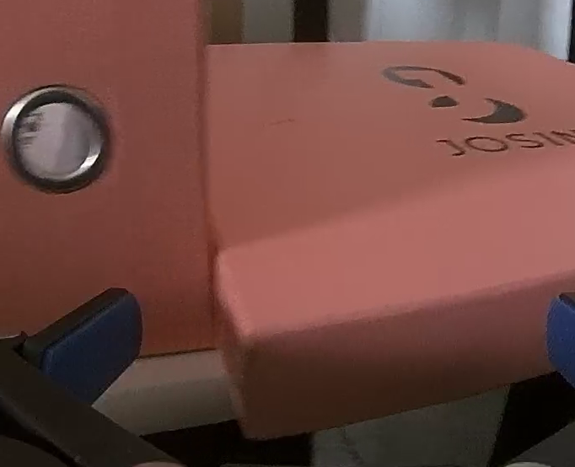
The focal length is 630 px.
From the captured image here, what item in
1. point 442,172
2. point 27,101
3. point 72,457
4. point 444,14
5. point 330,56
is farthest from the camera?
point 444,14

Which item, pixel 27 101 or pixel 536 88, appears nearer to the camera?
pixel 27 101

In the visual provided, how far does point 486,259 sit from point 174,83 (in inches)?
3.73

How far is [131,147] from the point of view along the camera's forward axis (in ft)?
0.50

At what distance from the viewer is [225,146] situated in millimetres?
250

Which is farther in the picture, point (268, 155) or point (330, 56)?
point (330, 56)

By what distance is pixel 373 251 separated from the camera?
6.87 inches

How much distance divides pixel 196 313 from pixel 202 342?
1.1 centimetres

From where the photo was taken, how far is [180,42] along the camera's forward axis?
0.14 meters

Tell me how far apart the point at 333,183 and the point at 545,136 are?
4.42 inches

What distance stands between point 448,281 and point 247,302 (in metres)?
0.05

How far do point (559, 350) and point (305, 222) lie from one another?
0.287ft

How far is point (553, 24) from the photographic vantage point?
69.2 centimetres

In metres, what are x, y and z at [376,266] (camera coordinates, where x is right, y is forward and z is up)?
(0.023, 0.167, -0.009)

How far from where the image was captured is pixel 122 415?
0.17 meters

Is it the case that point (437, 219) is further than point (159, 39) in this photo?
Yes

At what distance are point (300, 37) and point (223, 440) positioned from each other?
0.39 meters

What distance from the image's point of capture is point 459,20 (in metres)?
0.89

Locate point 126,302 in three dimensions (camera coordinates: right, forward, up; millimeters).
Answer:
(-34, 132, -15)

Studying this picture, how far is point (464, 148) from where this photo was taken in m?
0.25

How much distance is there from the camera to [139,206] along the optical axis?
0.16 meters

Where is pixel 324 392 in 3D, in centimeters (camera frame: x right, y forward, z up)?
(0.9, 15.7, -4.0)

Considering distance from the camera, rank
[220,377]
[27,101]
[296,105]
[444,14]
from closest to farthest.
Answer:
1. [27,101]
2. [220,377]
3. [296,105]
4. [444,14]
